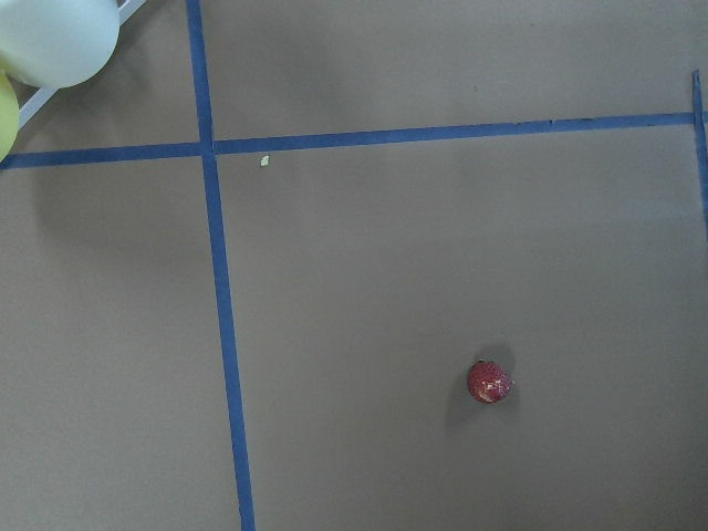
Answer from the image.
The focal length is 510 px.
Input: Which has the larger distance to the camera, the spot at pixel (393, 175) or the spot at pixel (55, 34)? Tell me briefly.
Output: The spot at pixel (393, 175) is the farther one.
Input: Camera-to-spot at pixel (259, 340) range? Tell me briefly.
Output: 37 cm.
Input: Estimate how far from the lens the spot at pixel (173, 313) is. Tell me briefly.
Output: Roughly 36 cm.
Input: I'd like the distance from the camera to the spot at pixel (410, 404). Tell me briefly.
Output: It's roughly 39 cm from the lens.
Input: Depth-wise, which is further back, the spot at pixel (190, 97) or the spot at pixel (667, 466)? Tell me briefly.
Output: The spot at pixel (667, 466) is the more distant one.
Input: Estimate, in the real 3D scene, the distance from the spot at pixel (55, 34) to the spot at pixel (667, 466). Tell me briefly.
Output: 52 cm or so.
